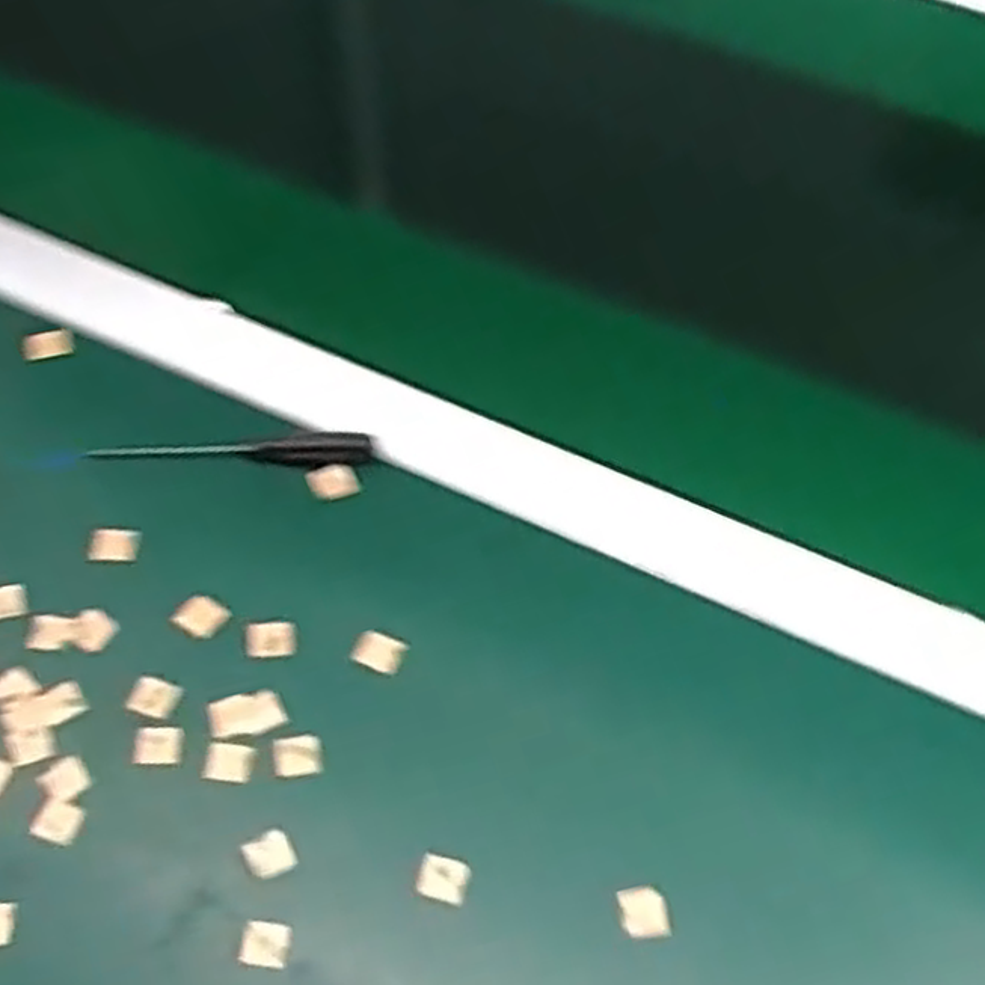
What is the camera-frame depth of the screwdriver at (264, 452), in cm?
54.6
